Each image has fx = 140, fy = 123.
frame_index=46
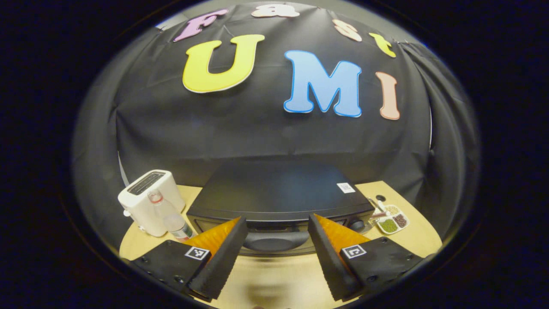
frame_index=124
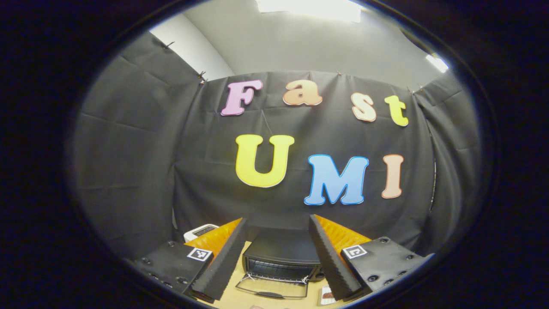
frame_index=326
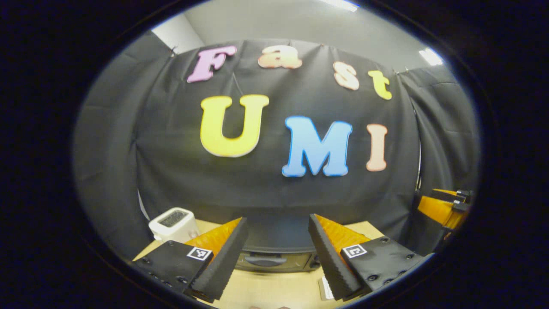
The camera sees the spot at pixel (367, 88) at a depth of 0.639 metres.
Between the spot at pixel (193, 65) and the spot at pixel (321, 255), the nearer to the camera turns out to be the spot at pixel (321, 255).
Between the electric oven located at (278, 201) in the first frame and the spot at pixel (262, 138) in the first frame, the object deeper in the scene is the spot at pixel (262, 138) in the first frame.
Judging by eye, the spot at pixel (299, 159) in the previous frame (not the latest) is 0.739 metres from the camera.
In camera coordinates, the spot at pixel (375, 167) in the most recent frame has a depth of 0.679 metres.
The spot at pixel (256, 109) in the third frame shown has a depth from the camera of 0.629 metres.
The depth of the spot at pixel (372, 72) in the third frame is 0.625 metres.
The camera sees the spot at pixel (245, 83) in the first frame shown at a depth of 0.412 metres.
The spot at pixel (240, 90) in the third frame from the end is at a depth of 0.421 metres.
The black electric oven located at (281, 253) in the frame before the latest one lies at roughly 0.415 metres from the camera.
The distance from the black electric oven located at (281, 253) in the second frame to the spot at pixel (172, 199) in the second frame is 0.899 metres.
